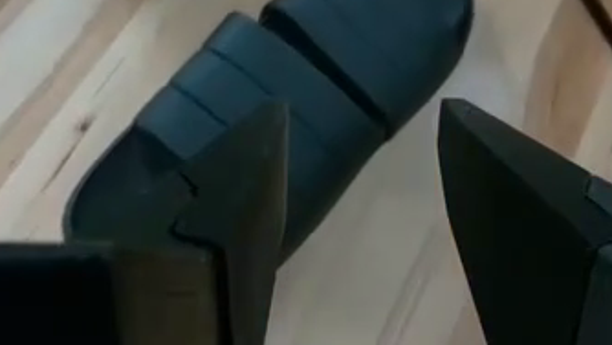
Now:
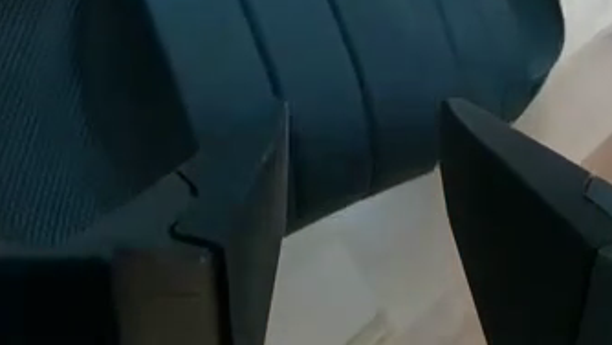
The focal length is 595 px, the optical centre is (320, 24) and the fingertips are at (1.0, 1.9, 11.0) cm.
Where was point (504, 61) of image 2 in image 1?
[422, 32]
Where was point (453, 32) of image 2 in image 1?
[372, 41]
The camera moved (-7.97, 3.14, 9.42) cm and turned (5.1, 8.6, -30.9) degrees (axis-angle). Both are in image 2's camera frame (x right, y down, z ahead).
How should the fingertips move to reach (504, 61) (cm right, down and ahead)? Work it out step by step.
Same point in image 1: (422, 32)
Lens distortion: small
Corrected for the turn = (422, 32) rotated by (-5.1, -8.6, 30.9) degrees = (304, 110)
Disparity in x = 304 − 504 = -200 px
Pixels from centre = 304 − 320 = -16 px
Depth = (focal length × move right − pixels from centre × move ahead) / disparity = (595 × (-7.97) − (-16) × 9.42) / (-200) = (-4742.15 − (-150.72)) / (-200) = -4591.43 / (-200) = 23.0 cm
Right of the camera = (x − centre x) × depth / focal length = (504 − 320) × 23.0 / 595 = 7.1 cm
Down from the camera = (y − centre y) × depth / focal length = (61 − 24) × 23.0 / 595 = 1.4 cm
From the fingertips = (right, down, depth) − fingertips = (7.1, 1.4, 23.0) − (1.0, 1.9, 11.0) = (6.1, -0.5, 12.0) cm
Between the fingers? no
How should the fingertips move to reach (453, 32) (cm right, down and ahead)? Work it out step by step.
Same point in image 1: (372, 41)
Lens distortion: small
Corrected for the turn = (372, 41) rotated by (-5.1, -8.6, 30.9) degrees = (256, 93)
Disparity in x = 256 − 453 = -197 px
Pixels from centre = 256 − 320 = -64 px
Depth = (focal length × move right − pixels from centre × move ahead) / disparity = (595 × (-7.97) − (-64) × 9.42) / (-197) = (-4742.15 − (-602.88)) / (-197) = -4139.27 / (-197) = 21.0 cm
Right of the camera = (x − centre x) × depth / focal length = (453 − 320) × 21.0 / 595 = 4.7 cm
Down from the camera = (y − centre y) × depth / focal length = (32 − 24) × 21.0 / 595 = 0.3 cm
From the fingertips = (right, down, depth) − fingertips = (4.7, 0.3, 21.0) − (1.0, 1.9, 11.0) = (3.7, -1.6, 10.0) cm
Between the fingers? no
